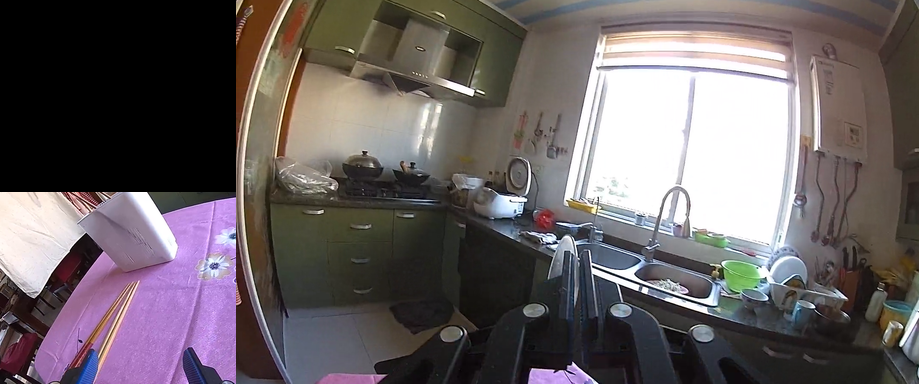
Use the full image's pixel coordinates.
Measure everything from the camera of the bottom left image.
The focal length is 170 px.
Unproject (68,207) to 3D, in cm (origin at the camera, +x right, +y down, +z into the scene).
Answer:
(-41.2, -66.2, 125.0)

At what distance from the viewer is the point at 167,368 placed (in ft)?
0.575

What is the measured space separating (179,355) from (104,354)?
124 millimetres

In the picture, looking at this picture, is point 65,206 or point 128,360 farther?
point 65,206

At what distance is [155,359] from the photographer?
0.194 meters

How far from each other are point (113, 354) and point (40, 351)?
0.981ft

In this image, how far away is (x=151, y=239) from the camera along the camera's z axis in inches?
11.36

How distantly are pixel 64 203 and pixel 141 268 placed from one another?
1203mm

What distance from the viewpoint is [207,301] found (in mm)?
199

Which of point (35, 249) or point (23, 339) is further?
point (23, 339)

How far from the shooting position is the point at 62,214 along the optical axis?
1.278 meters

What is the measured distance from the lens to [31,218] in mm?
1038

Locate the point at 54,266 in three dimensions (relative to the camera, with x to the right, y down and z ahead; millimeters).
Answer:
(-454, -162, 1159)

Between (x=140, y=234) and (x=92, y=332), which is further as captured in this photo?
(x=92, y=332)

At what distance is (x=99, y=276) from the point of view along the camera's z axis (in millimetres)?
484

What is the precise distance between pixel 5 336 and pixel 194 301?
544.2cm

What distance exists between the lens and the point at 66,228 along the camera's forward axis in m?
1.304
